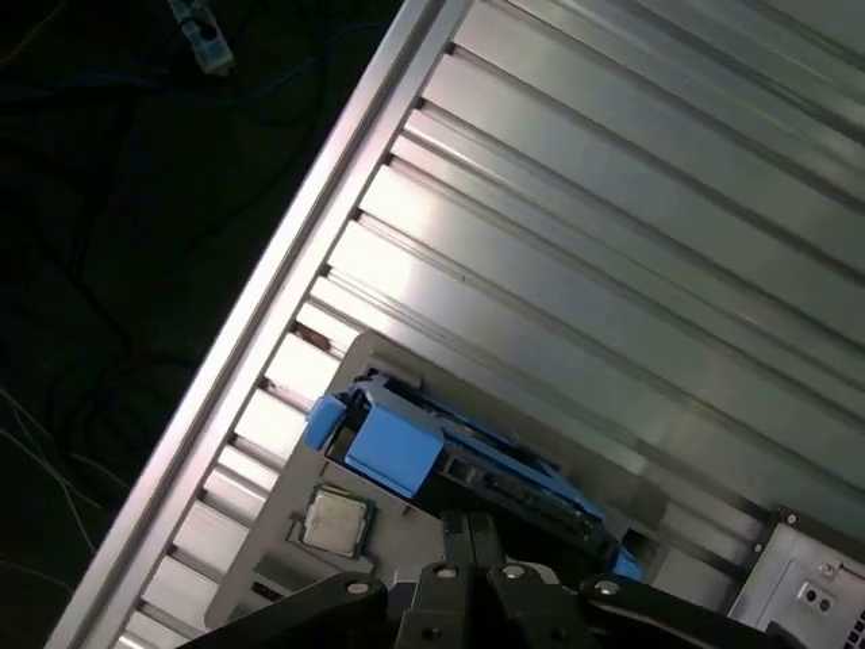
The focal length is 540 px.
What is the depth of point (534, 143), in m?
0.333
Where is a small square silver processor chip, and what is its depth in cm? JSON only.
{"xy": [337, 519], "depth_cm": 31.1}
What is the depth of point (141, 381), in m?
1.159
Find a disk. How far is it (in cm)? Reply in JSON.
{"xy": [446, 453], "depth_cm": 17.6}
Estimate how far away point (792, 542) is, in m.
0.319
